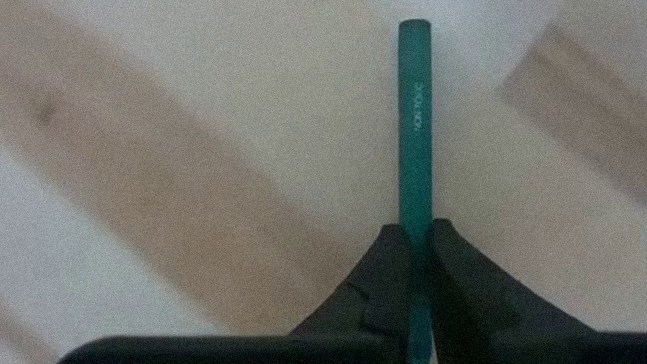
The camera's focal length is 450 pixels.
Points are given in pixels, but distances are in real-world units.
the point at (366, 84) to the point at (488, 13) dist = 33mm.
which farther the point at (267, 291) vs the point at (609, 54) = The point at (267, 291).
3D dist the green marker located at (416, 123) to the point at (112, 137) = 77mm.
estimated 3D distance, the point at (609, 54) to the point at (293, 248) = 87mm.
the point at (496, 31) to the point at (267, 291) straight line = 84mm.
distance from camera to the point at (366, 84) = 106mm.
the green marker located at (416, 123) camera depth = 98mm.
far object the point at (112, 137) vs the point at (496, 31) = The point at (112, 137).
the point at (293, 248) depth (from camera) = 113mm.
